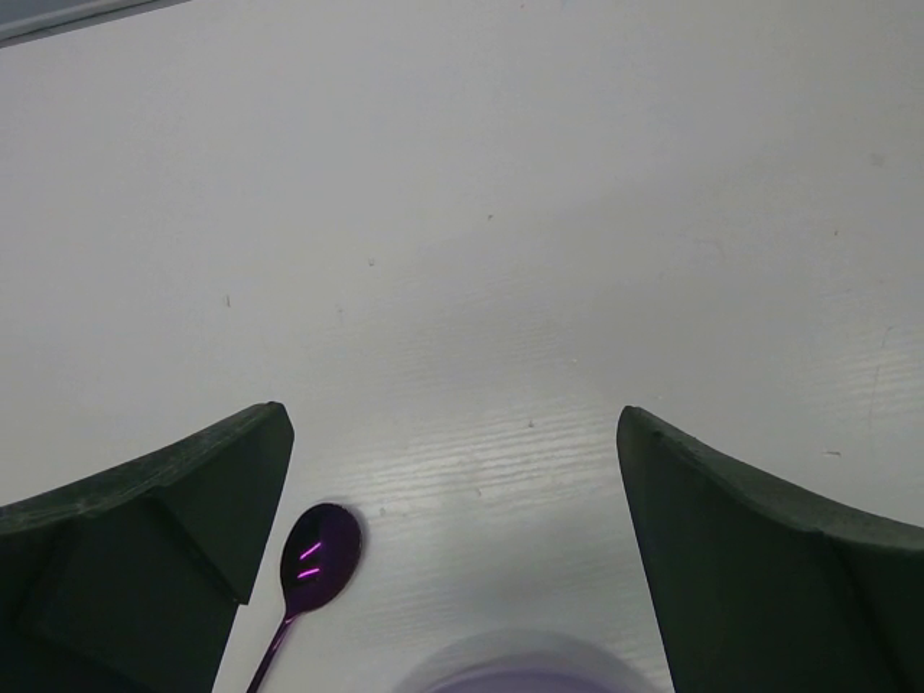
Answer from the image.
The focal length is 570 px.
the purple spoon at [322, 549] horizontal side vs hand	left
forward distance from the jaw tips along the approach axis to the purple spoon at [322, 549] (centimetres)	2
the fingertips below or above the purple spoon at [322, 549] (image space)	above
